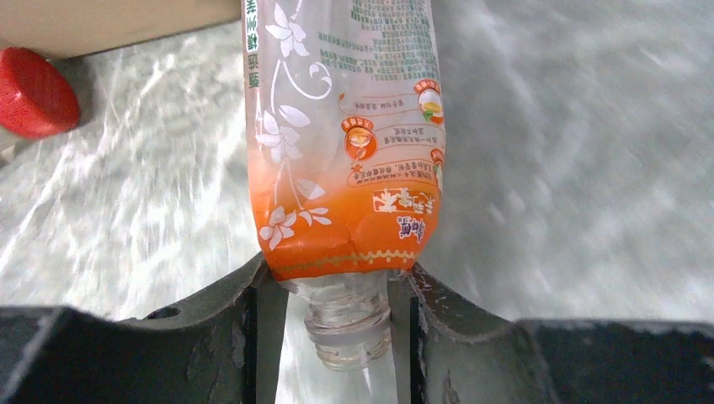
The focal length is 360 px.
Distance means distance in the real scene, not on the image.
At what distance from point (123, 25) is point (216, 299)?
150 mm

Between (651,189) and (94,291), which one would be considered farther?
(94,291)

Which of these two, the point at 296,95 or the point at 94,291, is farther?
the point at 94,291

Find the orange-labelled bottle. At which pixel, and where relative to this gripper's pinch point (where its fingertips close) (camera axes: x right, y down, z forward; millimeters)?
(346, 161), offset (3, -31, -38)

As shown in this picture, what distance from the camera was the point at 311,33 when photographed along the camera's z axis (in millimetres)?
116

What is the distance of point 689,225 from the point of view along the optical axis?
15.4 cm

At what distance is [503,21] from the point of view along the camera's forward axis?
0.555 ft

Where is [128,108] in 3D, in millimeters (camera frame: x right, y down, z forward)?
(-120, -51, 190)

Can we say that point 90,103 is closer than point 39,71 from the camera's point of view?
No

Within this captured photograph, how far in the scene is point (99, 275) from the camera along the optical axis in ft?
0.61

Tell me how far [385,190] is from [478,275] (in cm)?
7.8

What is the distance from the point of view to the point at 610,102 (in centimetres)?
16.1

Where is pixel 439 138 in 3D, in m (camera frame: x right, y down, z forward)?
(0.028, -0.022, 0.121)

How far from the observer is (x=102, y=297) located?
0.18m

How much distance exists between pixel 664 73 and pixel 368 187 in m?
0.15

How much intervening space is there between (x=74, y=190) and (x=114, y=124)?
4.1 centimetres

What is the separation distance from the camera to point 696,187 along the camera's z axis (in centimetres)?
15.5

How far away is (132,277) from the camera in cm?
18.4
